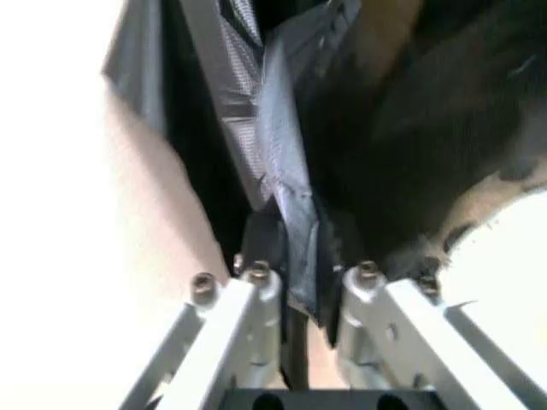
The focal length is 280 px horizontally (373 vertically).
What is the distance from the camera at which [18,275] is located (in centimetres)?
14.8

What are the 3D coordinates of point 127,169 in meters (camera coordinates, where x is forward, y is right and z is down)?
(0.189, -0.101, -0.021)

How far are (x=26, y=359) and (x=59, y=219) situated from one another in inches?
2.31

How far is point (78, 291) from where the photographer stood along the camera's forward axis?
0.167 m

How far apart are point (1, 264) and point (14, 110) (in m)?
0.062

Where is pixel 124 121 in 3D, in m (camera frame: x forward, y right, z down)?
(0.188, -0.103, -0.045)

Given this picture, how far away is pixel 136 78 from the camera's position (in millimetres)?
171

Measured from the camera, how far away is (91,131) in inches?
6.84

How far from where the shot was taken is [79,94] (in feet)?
0.555

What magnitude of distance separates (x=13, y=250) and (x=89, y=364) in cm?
6.6

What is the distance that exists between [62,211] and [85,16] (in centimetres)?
9.3

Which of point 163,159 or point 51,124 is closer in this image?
point 51,124

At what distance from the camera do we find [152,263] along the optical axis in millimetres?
200

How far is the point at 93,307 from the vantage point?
0.173 m

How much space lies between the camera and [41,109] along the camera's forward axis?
0.156 metres

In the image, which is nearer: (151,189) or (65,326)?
(65,326)

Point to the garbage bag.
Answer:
(282, 163)
